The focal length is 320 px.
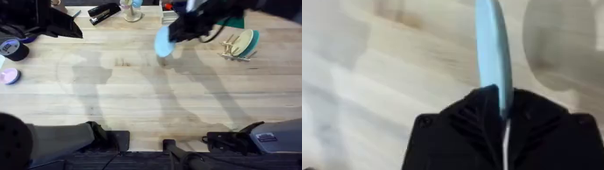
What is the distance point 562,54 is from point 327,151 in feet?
1.374

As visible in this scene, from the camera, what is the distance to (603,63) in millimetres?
305

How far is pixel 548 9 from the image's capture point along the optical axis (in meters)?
0.321

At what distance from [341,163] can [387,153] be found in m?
0.102

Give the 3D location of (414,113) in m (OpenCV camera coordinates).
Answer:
(-0.051, 0.038, 0.451)

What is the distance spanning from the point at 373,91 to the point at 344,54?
0.071 metres

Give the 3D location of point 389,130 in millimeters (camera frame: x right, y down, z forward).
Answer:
(-89, 64, 482)

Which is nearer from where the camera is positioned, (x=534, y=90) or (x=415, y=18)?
(x=534, y=90)

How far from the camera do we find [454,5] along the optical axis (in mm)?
379

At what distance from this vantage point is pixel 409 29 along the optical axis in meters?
0.422

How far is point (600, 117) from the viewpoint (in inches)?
12.59

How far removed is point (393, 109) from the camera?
18.44 inches

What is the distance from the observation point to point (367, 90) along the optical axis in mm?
486

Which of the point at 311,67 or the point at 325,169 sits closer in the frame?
the point at 311,67

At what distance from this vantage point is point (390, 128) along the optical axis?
1.576 ft

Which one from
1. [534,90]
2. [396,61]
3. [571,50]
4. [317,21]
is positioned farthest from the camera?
[317,21]

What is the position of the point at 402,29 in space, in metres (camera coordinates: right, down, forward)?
(-0.065, -0.073, 0.429)

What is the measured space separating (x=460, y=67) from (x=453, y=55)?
0.056 feet

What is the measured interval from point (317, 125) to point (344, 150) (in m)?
0.065

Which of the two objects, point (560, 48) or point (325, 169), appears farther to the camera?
point (325, 169)

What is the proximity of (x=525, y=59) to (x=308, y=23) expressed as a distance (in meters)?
0.348

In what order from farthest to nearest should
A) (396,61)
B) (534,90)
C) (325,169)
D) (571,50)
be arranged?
(325,169)
(396,61)
(534,90)
(571,50)

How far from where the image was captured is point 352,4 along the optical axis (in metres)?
0.463
